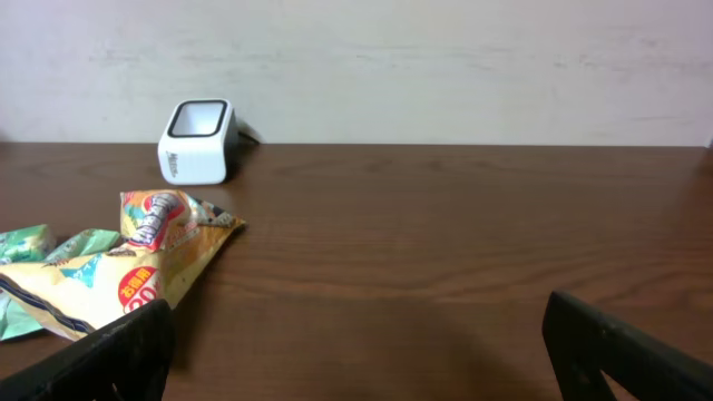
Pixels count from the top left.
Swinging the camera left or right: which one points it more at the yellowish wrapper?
left
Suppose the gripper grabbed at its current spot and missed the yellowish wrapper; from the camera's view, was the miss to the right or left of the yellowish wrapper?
right
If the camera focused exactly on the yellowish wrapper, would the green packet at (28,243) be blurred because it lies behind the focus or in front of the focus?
behind the focus
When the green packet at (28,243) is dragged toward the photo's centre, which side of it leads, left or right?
right
